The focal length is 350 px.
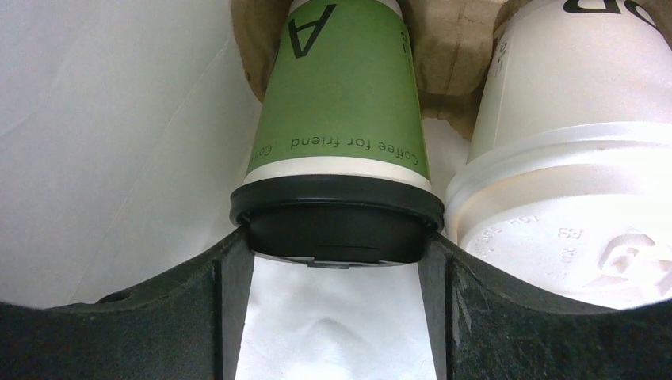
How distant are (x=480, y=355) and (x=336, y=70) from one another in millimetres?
113

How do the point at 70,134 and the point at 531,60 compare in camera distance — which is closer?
the point at 531,60

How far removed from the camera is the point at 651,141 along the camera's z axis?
0.326ft

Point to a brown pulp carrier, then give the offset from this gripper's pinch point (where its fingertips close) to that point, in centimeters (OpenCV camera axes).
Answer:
[448,55], offset (5.7, -8.9, 3.0)

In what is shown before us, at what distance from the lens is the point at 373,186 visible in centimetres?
11.7

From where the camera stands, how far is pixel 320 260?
121mm

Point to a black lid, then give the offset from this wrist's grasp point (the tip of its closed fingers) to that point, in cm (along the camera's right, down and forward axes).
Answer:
(337, 218), offset (0.0, -0.8, -3.1)

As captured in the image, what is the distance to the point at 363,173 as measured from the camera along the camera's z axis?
0.120 meters

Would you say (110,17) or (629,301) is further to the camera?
(110,17)

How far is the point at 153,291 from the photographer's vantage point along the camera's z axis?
0.077 meters

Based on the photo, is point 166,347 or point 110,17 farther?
point 110,17

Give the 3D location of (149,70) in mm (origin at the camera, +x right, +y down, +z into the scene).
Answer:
(-146, -94, 257)

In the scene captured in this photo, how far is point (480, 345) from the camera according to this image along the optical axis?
78 millimetres

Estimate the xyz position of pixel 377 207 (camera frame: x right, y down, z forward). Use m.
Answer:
(0.012, 0.004, 0.119)

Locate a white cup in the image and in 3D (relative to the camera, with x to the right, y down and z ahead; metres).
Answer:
(555, 71), at (0.086, -0.050, 0.138)

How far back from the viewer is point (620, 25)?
0.143m

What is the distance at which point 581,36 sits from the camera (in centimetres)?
14.2

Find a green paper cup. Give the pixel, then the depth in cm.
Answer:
(341, 87), 13.7 cm

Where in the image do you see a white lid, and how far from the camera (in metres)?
(570,222), 0.111 metres

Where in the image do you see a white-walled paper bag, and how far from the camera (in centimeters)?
(103, 142), 27.7 centimeters

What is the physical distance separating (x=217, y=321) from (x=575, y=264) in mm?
127

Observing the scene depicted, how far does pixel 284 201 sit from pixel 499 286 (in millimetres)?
70

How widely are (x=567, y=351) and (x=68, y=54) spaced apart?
33.9 centimetres
